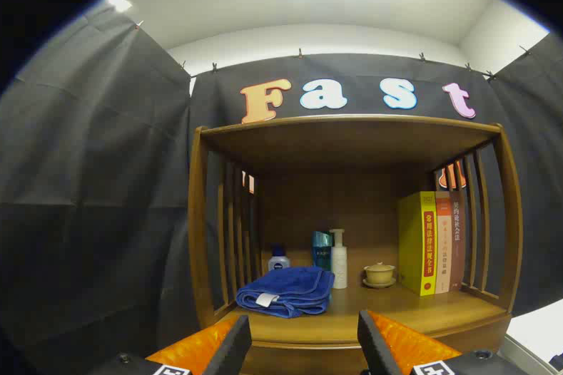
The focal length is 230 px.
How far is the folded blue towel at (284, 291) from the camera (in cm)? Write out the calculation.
Actual span ≈ 19.2 cm
Endpoints: (236, 293), (331, 291)
Span in pixels = √((331 − 236)² + (293 − 291)²) = 95 px
Distance from the camera = focal length × actual span ÷ span in pixels = 230 × 19.2 ÷ 95 = 46.5 cm
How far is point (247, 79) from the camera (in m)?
1.039
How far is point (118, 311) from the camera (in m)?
0.502
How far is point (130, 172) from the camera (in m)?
0.649
